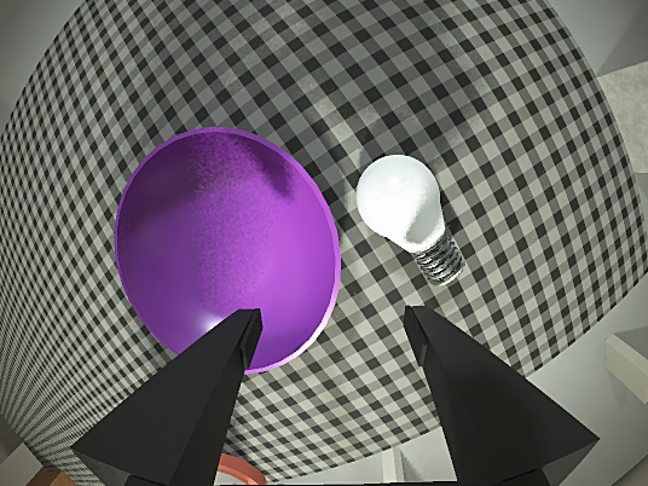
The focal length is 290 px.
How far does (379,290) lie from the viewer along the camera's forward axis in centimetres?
19.5

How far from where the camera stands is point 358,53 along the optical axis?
0.165 meters

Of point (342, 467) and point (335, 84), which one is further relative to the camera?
point (342, 467)

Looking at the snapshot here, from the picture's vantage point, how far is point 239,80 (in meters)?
0.175

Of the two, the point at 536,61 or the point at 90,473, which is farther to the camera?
the point at 90,473

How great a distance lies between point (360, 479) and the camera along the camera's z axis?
138.6 centimetres

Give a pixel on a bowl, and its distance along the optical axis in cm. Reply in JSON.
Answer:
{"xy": [227, 243], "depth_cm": 19.5}

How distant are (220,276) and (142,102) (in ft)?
0.507

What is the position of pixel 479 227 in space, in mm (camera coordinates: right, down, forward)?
(106, -11, 180)

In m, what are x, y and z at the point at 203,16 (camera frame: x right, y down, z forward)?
(-0.093, -0.176, 0.165)

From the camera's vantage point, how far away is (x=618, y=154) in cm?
15.1

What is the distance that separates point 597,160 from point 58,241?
50.7 centimetres

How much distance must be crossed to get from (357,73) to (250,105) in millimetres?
73

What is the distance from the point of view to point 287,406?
0.737ft

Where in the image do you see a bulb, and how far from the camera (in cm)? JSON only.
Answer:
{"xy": [409, 214], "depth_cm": 13.9}

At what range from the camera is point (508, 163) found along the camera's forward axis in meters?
0.169

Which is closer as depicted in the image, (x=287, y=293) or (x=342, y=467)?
(x=287, y=293)

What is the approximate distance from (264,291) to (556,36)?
0.310 metres

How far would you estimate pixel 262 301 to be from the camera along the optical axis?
0.200 m
